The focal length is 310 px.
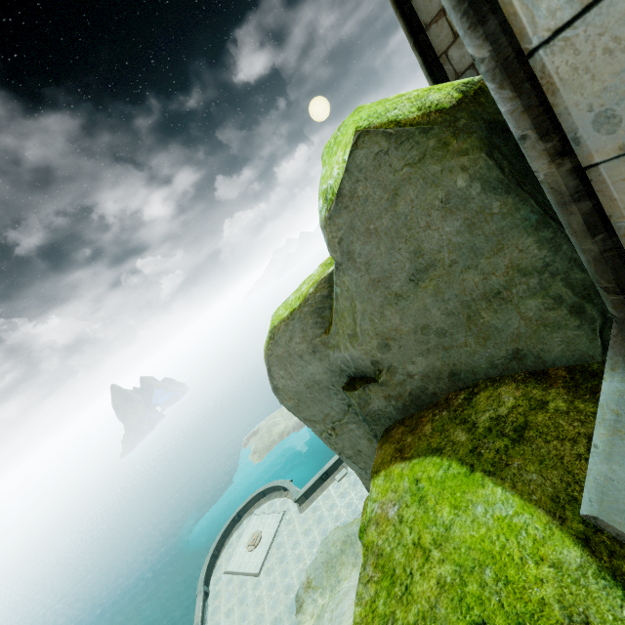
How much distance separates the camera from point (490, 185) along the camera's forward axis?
208cm

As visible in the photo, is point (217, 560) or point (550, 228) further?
point (217, 560)

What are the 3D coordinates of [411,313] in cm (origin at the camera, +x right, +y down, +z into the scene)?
(86, 1, 271)

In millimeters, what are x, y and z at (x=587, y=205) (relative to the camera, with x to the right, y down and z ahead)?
(758, -295, 861)

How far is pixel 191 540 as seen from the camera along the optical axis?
65.2m

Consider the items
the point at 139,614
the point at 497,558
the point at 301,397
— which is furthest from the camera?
the point at 139,614

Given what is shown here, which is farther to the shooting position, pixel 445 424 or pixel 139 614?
pixel 139 614

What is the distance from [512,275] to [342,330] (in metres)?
1.58

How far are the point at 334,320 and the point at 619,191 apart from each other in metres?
2.62

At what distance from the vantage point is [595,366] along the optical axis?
6.84 ft

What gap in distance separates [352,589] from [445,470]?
80.5 ft

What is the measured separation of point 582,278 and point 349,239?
5.45 feet

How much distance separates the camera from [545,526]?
1611 mm

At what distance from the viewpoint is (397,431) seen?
2.94 m

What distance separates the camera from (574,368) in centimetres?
216

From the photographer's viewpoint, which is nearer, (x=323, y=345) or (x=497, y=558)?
(x=497, y=558)

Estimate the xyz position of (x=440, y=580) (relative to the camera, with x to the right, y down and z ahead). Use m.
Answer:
(0.70, 1.46, 1.70)

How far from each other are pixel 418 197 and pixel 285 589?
32.1 m

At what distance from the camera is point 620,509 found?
1.08m

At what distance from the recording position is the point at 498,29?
2.46ft

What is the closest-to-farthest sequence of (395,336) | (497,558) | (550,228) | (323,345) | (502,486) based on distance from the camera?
(497,558) < (502,486) < (550,228) < (395,336) < (323,345)

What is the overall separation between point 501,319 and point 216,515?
78.8 meters

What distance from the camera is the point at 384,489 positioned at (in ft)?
8.17
